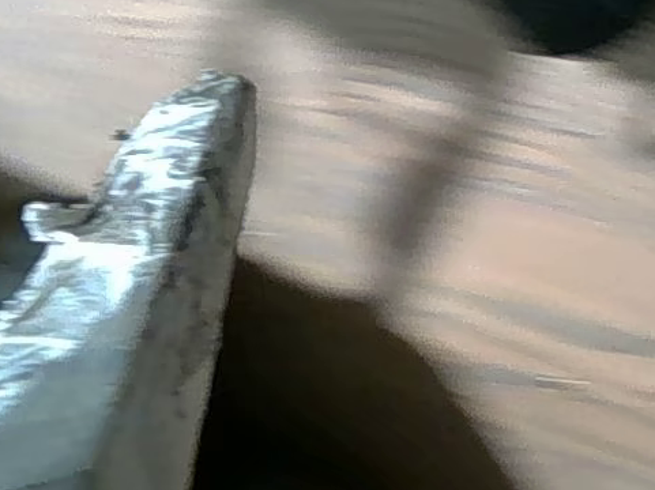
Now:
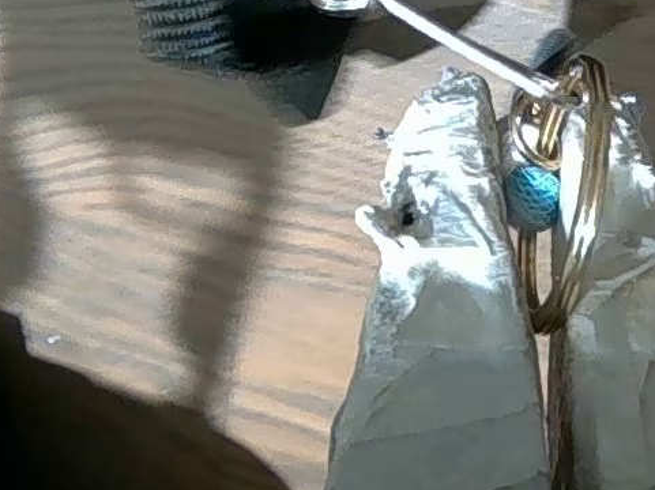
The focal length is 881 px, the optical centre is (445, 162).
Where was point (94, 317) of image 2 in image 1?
[281, 213]
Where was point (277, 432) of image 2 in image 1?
[449, 331]
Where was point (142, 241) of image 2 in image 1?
[341, 143]
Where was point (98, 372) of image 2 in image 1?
[280, 264]
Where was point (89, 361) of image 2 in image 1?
[275, 255]
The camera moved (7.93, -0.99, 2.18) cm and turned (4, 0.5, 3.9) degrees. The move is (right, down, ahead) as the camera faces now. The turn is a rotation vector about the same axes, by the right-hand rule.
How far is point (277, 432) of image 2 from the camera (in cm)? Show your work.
Match in image 1: (449, 331)
Lens distortion: small
Corrected for the turn = (449, 331) rotated by (-4, -0.5, -3.9) degrees = (455, 395)
Disparity in x = 455 - 277 = 178 px
Pixels from centre = 455 - 445 = 10 px
Depth = (focal length * move right - pixels from centre * move ahead) / disparity = (881 * 7.93 - 10 * 2.18) / 178 = (6986.33 - 21.8) / 178 = 6964.53 / 178 = 39.1 cm
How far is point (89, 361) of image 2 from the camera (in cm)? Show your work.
Match in image 1: (275, 255)
Lens distortion: small
Corrected for the turn = (275, 255) rotated by (-4, -0.5, -3.9) degrees = (274, 330)
Disparity in x = 274 - 89 = 185 px
Pixels from centre = 274 - 445 = -171 px
Depth = (focal length * move right - pixels from centre * move ahead) / disparity = (881 * 7.93 - (-171) * 2.18) / 185 = (6986.33 - (-372.78)) / 185 = 7359.11 / 185 = 39.8 cm
